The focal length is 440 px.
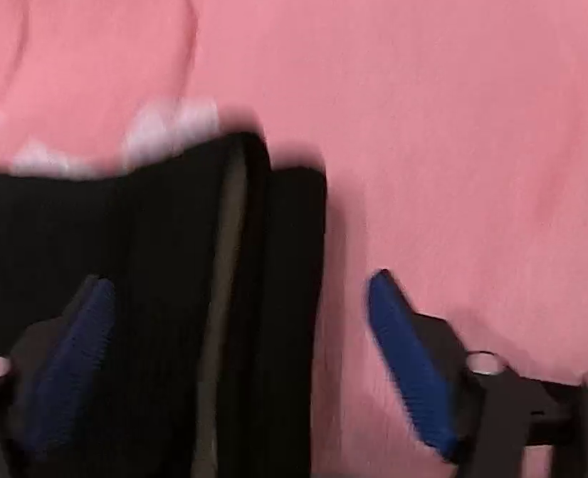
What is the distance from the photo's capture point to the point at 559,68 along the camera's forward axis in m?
0.19

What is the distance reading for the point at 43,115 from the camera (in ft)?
1.11

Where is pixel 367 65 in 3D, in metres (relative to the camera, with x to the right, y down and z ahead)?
(0.045, -0.100, 0.239)

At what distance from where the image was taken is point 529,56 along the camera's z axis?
198 millimetres

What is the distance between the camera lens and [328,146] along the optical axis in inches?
8.89

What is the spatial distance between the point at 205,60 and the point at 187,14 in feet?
0.29

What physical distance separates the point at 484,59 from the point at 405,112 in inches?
2.24

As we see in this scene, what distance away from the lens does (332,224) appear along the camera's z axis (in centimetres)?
20.5

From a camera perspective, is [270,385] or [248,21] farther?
[248,21]

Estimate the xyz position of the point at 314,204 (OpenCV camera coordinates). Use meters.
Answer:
(0.009, -0.014, 0.185)

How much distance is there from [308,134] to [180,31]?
21.7 cm

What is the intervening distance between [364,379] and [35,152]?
0.30 metres

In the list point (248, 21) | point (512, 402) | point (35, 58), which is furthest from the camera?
point (35, 58)

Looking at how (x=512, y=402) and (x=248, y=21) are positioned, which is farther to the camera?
(x=248, y=21)

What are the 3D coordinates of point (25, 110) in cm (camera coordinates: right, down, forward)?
(-26.0, -11.8, 35.2)

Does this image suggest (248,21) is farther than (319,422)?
Yes

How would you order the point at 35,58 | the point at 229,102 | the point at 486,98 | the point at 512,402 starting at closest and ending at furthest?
the point at 512,402 < the point at 486,98 < the point at 229,102 < the point at 35,58

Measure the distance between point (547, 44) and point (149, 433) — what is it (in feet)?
0.87

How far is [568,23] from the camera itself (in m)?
0.20

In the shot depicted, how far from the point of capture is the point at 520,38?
0.20 meters

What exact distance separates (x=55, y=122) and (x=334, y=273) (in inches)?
11.11

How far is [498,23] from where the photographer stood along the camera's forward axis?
0.706 feet

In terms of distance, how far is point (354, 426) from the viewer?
164 mm
